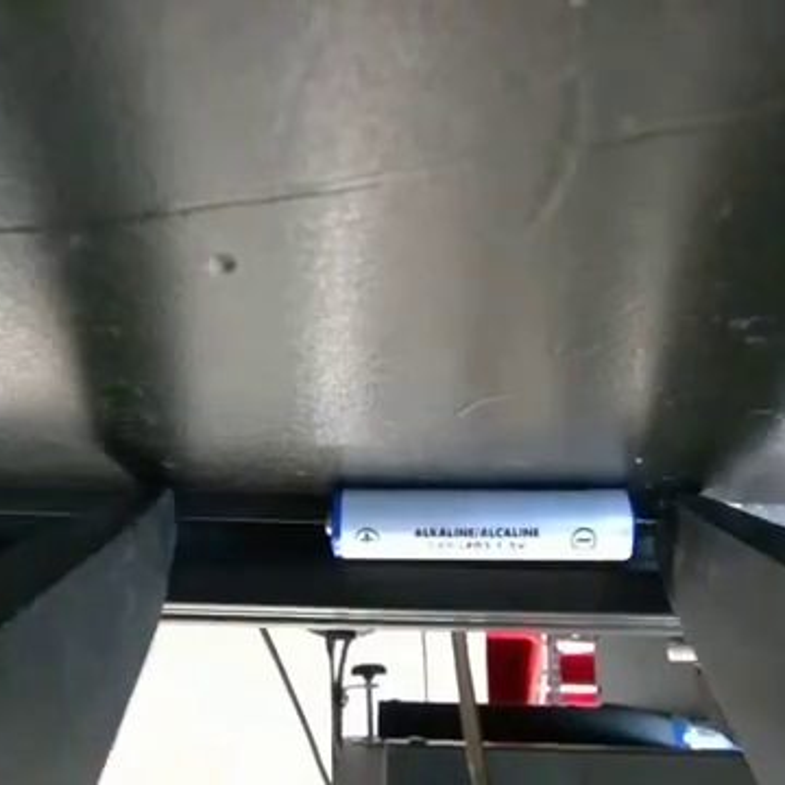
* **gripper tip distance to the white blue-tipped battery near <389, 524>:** 0.7 cm
